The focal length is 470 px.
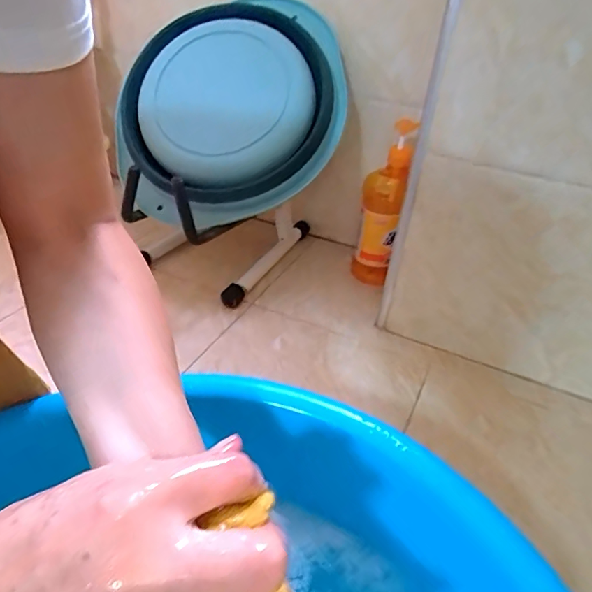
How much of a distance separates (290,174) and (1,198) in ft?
1.503

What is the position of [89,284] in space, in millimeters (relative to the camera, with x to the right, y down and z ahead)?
(-123, -7, 279)

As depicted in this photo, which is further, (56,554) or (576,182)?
(576,182)

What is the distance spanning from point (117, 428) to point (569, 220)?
1.741 feet

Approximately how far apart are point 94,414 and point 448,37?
1.623 feet

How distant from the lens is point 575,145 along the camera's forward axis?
0.489 meters

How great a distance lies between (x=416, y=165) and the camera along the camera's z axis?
0.599 metres

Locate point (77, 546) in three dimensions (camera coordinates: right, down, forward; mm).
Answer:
(-77, 88, 166)

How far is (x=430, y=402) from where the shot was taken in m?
0.625

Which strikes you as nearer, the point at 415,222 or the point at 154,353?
the point at 154,353

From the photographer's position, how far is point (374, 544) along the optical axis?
0.367 metres

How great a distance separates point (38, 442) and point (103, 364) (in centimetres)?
14.3

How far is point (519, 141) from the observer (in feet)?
1.666

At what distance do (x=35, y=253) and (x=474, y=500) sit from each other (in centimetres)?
33.1

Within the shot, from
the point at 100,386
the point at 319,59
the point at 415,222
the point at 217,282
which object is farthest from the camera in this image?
the point at 217,282

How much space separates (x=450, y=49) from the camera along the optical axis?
19.62 inches

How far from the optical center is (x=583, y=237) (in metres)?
0.538

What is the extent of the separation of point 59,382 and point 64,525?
0.405 ft

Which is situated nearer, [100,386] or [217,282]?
[100,386]

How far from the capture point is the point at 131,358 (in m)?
0.268

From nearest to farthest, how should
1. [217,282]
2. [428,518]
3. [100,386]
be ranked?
[100,386], [428,518], [217,282]

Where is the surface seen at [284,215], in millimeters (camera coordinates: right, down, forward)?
(-22, -150, 872)

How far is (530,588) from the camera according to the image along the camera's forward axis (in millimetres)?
276
